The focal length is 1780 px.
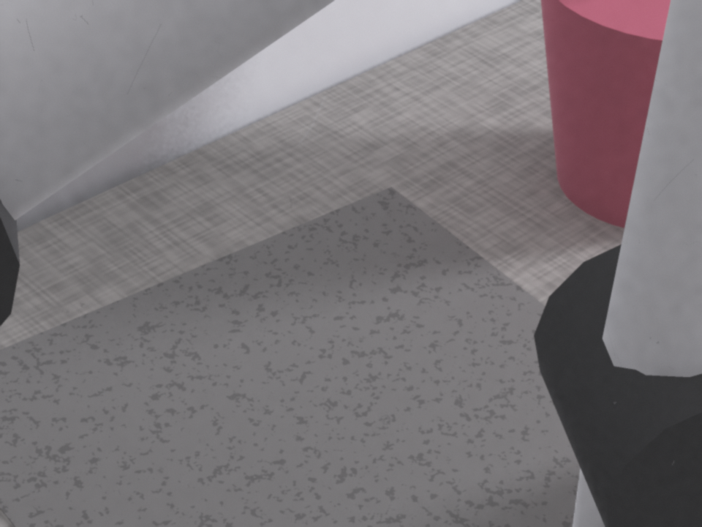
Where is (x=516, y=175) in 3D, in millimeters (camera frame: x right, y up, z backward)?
(84, 45, -908)

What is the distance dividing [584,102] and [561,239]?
0.071 m

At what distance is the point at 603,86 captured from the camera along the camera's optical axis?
818 mm

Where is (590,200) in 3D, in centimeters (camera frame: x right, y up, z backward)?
(11.7, 3.1, -87.5)

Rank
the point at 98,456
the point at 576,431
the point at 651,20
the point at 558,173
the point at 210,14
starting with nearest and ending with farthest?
1. the point at 210,14
2. the point at 576,431
3. the point at 98,456
4. the point at 651,20
5. the point at 558,173

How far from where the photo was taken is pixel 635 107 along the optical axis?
0.817 metres

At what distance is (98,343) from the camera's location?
2.612ft

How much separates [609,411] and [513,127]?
1.492 feet

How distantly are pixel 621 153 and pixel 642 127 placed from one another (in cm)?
2.1

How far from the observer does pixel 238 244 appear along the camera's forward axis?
858 millimetres

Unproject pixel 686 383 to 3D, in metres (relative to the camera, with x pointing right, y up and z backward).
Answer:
(0.092, -0.033, -0.491)

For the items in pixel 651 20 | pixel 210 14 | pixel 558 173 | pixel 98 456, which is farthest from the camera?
pixel 558 173

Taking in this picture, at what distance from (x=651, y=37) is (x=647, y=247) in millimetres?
324

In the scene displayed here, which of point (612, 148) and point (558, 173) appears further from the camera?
point (558, 173)

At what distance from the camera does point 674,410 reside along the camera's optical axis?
1.593 ft

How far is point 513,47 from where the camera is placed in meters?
1.009

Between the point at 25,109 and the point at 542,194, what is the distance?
19.67 inches

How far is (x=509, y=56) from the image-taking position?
39.38 inches

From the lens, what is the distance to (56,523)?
708mm

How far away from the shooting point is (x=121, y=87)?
0.424 metres

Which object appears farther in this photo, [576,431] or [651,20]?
[651,20]

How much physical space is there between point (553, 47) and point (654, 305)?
0.371 metres
